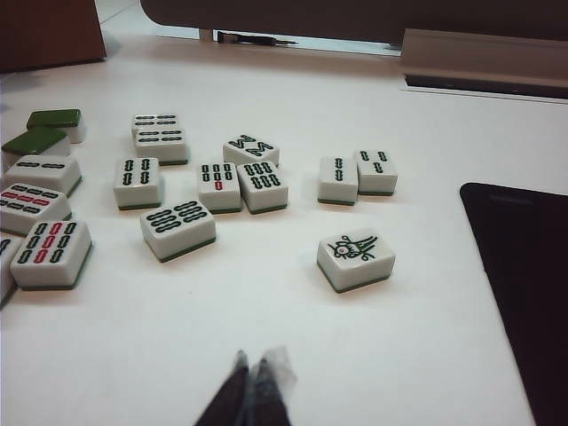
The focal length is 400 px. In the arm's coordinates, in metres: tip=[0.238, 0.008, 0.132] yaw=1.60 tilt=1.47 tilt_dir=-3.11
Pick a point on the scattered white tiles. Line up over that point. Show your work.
Scattered white tiles: at (178, 229)
Spot straight below the gripper: below the image
Error right in the image ≈ -0.067 m
Error up in the image ≈ 0.162 m
Image right, in the arm's axes = (cos(yaw), sin(yaw)) = (cos(1.60), sin(1.60)) = (-0.029, 1.000)
Image up, in the arm's axes = (-sin(yaw), cos(yaw)) = (-1.000, -0.029)
Move = error right * image right + error up * image up = -0.067 * (-0.029, 1.000) + 0.162 * (-1.000, -0.029) = (-0.160, -0.072) m
New position = tip + move = (0.238, 0.008) + (-0.160, -0.072) = (0.078, -0.064) m
Length of the move = sqrt((-0.160)^2 + (-0.072)^2) = 0.175 m
Lined up before the move (within 0.02 m)? 0.175 >= 0.02, so no
